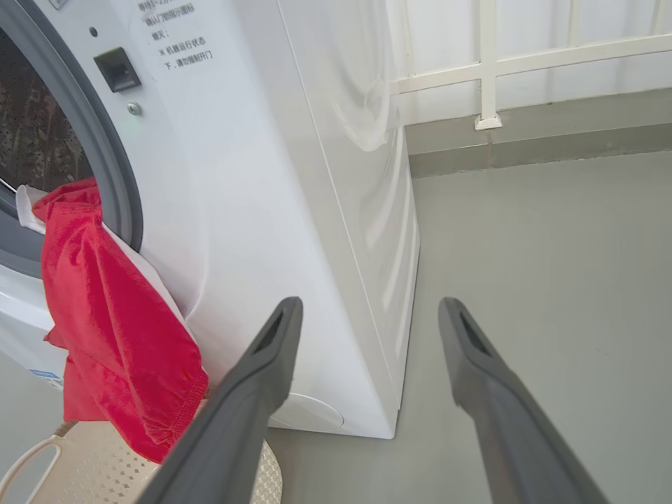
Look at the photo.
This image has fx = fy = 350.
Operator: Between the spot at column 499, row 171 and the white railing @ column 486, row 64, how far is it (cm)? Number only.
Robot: 30.3
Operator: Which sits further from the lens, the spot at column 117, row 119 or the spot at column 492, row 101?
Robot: spot at column 492, row 101
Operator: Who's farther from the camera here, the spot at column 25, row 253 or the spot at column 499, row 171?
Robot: spot at column 499, row 171
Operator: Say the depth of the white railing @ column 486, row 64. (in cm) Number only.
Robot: 96.8
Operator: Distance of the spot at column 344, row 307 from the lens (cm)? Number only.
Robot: 29.8
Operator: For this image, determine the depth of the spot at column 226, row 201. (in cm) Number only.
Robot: 25.1
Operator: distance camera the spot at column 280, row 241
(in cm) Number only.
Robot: 26.2
